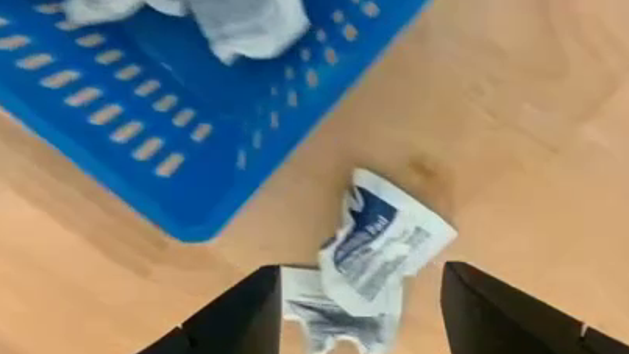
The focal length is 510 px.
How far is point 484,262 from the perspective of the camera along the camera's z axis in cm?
18.1

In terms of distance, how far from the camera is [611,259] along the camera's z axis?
17.7 cm

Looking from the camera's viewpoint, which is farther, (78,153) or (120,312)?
(120,312)

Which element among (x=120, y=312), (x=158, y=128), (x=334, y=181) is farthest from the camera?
(x=120, y=312)

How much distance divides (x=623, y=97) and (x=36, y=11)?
176 millimetres

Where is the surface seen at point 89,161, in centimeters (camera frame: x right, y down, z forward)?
(-5.2, -0.4, 11.7)

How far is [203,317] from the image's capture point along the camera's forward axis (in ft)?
0.248

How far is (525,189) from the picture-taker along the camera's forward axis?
0.170 m

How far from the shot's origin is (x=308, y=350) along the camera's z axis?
19.4cm

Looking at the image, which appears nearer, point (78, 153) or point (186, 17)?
point (78, 153)

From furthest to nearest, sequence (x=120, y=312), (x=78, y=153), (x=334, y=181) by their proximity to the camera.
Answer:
(x=120, y=312)
(x=334, y=181)
(x=78, y=153)

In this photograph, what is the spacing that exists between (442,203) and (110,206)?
4.68 inches

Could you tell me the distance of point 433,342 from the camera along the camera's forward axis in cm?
19.3

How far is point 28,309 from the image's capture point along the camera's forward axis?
0.201 meters

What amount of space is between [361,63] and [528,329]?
60mm

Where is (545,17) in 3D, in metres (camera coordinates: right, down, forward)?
(0.069, -0.047, 0.152)

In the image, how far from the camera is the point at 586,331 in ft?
0.234

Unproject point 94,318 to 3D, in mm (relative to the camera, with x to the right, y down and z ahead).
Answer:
(-89, 57, 200)

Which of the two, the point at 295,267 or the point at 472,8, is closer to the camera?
the point at 472,8

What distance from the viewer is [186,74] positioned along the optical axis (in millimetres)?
163

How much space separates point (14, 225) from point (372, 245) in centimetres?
13.4

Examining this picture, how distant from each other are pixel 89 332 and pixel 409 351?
13.0 cm
